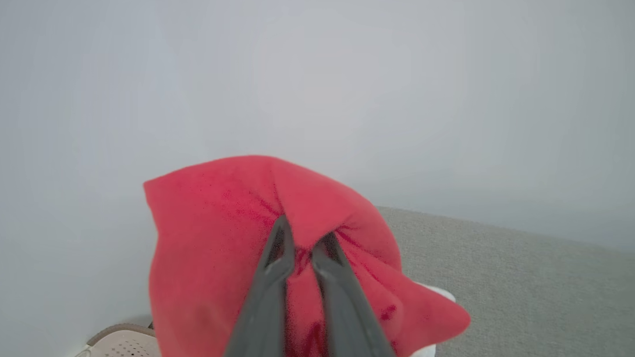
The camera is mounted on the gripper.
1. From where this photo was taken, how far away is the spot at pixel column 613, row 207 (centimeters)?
40.4 cm.
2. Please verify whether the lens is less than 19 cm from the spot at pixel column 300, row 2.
Nope.
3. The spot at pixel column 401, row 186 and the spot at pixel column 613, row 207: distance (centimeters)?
29.8 cm.
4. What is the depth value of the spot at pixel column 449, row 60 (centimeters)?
37.7 cm.
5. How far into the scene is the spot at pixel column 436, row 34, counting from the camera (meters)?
0.366 m.
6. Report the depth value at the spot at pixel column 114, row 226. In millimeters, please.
464 mm.
